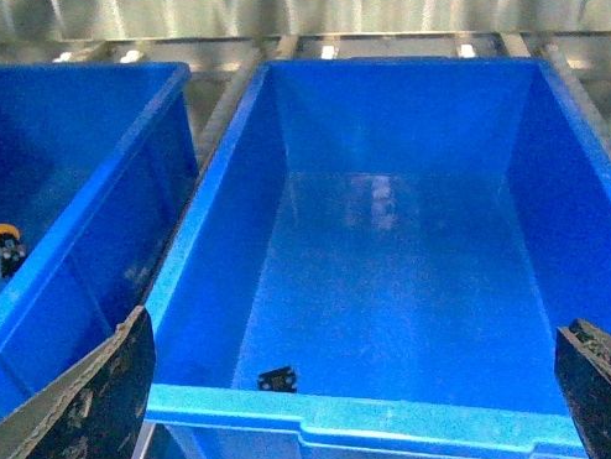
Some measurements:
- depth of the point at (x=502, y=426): 255 millimeters.
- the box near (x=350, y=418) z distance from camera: 264 millimeters.
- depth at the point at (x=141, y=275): 557 millimeters.
